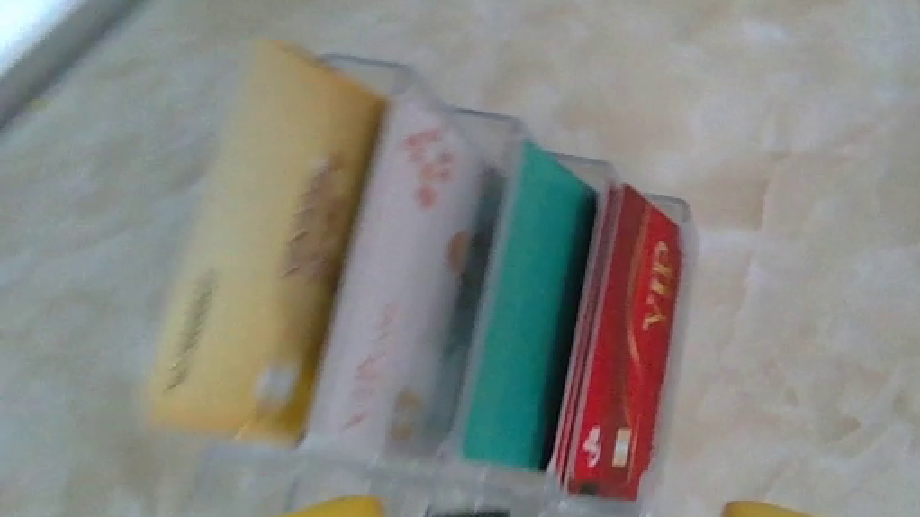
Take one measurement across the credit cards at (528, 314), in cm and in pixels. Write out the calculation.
True size ~ 8.5 cm
Opposite edges: (501, 463), (557, 160)
Size in pixels = sqrt((557 - 501)**2 + (463 - 160)**2) = 308 px
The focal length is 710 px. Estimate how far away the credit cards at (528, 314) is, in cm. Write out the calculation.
Depth = focal length * true size / size in pixels = 710 * 8.5 / 308 = 19.6 cm
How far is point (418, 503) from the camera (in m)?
0.241
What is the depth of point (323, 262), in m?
0.169
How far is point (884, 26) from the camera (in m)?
0.266
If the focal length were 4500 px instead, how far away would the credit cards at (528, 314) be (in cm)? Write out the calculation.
Depth = focal length * true size / size in pixels = 4500 * 8.5 / 308 = 124.2 cm
